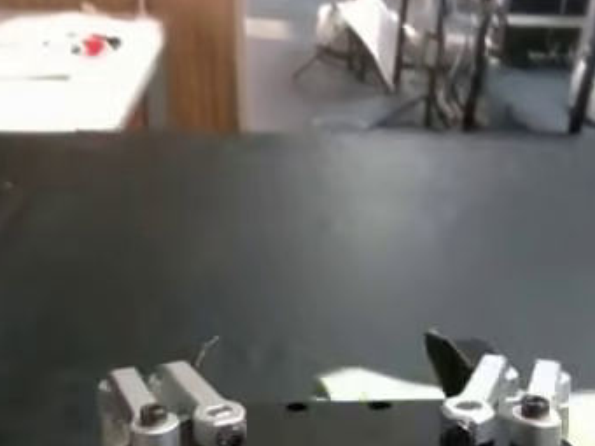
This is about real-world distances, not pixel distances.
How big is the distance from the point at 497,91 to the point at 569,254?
10.058ft

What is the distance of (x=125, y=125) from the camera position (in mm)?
673

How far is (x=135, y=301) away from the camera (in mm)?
346

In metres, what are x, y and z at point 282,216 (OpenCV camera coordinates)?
(-0.011, -0.005, 0.434)

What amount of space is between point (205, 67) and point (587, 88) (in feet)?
6.19

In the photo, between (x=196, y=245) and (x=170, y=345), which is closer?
(x=170, y=345)

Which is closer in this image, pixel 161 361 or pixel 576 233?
pixel 161 361

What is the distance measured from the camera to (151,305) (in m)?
0.34

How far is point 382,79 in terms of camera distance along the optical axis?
3317 millimetres

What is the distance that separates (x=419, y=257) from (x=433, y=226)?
0.04 m

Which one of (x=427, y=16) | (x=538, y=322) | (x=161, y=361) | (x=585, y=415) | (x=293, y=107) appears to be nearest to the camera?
(x=585, y=415)

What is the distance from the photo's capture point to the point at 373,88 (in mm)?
3227

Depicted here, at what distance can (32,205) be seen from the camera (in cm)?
43.8

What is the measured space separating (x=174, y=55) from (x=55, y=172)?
66.0 centimetres

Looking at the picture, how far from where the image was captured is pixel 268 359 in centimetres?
31.0

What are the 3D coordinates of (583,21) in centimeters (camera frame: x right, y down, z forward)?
(175.9, -123.5, 346.8)

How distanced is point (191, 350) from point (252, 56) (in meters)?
3.64

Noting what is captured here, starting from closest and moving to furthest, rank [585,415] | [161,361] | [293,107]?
[585,415]
[161,361]
[293,107]

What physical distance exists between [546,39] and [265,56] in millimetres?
1863

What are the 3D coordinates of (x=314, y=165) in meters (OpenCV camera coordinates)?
(0.015, -0.051, 0.507)

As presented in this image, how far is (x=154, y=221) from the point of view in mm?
424

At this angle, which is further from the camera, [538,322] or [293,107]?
[293,107]

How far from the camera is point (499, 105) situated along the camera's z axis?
9.903 ft
